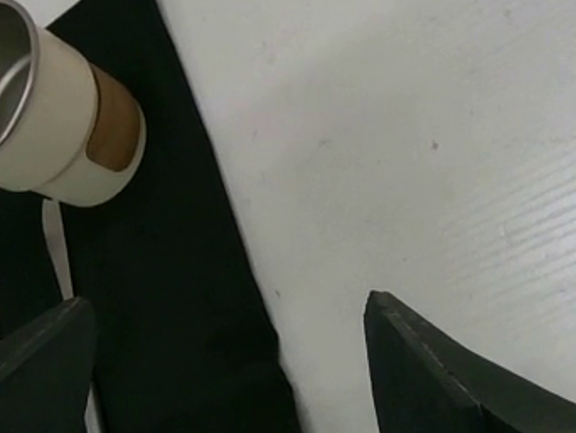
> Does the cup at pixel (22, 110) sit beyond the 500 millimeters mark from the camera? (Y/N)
N
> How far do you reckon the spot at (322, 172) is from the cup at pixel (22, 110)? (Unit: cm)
12.1 centimeters
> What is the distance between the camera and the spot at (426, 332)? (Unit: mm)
118 millimeters
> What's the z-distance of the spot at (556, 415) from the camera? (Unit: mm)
81 millimeters
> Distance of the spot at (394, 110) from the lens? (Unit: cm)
26.7 centimeters
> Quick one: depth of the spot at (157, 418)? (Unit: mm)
286 millimeters
